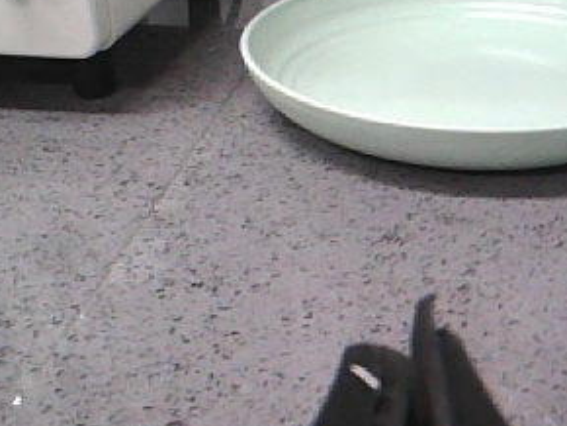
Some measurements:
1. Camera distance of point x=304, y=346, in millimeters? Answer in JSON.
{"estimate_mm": 266}
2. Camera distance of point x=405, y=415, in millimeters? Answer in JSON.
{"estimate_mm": 95}
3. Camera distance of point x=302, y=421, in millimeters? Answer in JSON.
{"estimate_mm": 241}
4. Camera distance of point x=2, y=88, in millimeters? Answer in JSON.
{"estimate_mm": 436}
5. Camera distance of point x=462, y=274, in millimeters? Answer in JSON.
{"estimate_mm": 290}
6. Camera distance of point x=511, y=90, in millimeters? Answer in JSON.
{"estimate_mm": 401}
